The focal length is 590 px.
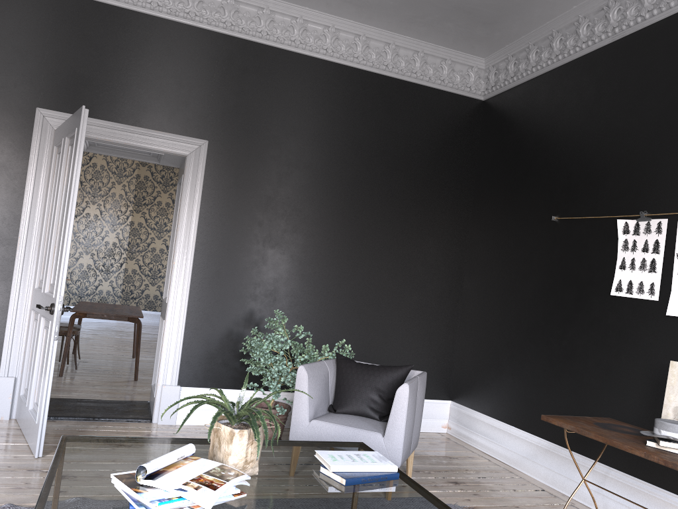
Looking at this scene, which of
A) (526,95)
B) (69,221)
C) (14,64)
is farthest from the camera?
(526,95)

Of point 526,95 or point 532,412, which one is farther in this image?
point 526,95

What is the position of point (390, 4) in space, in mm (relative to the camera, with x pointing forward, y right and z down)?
(5211, 455, -2323)

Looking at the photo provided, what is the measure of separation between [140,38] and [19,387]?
3.09 m

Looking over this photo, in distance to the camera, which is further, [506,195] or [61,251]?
[506,195]

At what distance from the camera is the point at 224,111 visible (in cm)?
533

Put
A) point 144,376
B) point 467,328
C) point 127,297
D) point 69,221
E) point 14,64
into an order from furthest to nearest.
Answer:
point 127,297, point 144,376, point 467,328, point 14,64, point 69,221

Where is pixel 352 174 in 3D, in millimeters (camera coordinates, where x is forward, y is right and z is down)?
(5757, 133, -898)

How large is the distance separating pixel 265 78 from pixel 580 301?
3.38 m

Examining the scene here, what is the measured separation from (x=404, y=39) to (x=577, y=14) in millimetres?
1635

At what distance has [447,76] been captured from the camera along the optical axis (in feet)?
19.9

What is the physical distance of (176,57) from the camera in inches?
204

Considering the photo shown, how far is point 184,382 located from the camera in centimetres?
522

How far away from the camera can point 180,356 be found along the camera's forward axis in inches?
204

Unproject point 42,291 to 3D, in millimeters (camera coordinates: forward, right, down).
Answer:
(4400, -2226, 187)

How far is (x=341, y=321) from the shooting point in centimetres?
572

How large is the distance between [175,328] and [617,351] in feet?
11.7

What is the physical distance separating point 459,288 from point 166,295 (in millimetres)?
2982

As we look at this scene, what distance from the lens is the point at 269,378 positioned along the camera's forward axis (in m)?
4.50

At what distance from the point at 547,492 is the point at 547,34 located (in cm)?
388

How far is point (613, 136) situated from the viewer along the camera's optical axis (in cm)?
449

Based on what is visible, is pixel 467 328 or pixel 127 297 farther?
pixel 127 297

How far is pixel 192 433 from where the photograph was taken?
493 cm
